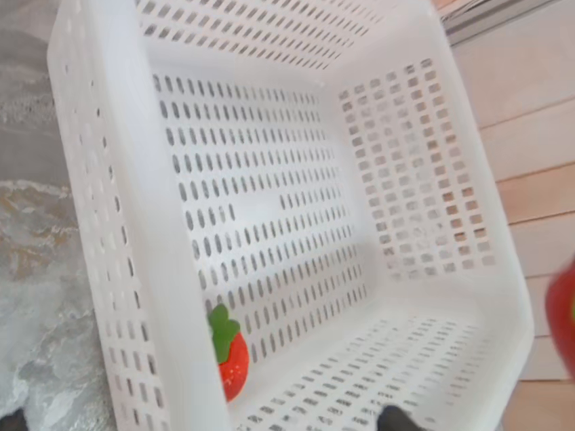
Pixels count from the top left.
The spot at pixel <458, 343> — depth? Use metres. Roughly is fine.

approximately 0.34 m

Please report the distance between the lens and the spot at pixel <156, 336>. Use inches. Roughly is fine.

approximately 5 in

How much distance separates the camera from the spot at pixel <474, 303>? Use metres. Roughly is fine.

approximately 0.38 m

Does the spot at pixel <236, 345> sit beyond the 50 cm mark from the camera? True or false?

false

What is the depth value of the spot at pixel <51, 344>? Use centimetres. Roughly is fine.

approximately 18 cm

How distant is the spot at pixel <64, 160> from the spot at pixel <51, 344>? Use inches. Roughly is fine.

approximately 3 in

